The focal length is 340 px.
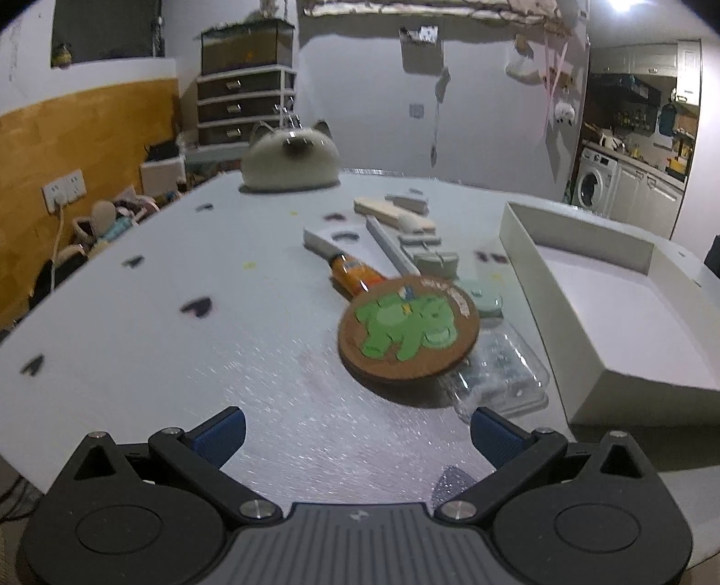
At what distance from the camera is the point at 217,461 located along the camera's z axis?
0.102m

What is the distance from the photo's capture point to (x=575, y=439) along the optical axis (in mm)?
168

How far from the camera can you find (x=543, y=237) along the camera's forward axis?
41.3 cm

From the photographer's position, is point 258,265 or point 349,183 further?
point 349,183

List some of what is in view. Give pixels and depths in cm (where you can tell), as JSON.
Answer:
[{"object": "washing machine", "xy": [593, 179], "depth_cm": 240.2}, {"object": "clear plastic case", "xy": [501, 371]}, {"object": "orange tube", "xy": [352, 273], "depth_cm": 28.6}, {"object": "pale green disc", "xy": [485, 298], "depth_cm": 27.3}, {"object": "cat-shaped ceramic holder", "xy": [291, 157], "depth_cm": 51.8}, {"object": "wooden block", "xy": [382, 209], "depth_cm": 44.1}]

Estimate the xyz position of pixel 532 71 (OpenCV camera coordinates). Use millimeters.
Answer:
(643, -860, 969)

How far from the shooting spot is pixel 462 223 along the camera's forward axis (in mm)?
462

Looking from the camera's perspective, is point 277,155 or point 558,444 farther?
point 277,155

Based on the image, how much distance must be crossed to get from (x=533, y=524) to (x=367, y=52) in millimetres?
1381

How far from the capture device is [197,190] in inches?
22.81

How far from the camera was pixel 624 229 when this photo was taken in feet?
1.870

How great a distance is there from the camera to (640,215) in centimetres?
178.5

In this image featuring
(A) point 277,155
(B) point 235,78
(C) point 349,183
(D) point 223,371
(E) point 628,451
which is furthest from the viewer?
(B) point 235,78

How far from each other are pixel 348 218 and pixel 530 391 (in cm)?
32.0

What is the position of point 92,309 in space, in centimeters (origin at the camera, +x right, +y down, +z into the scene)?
(-26.2, 0.8, 25.9)

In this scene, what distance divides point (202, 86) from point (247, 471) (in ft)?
4.181

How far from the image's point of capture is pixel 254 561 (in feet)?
0.134

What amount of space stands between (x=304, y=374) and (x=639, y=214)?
267.4 centimetres
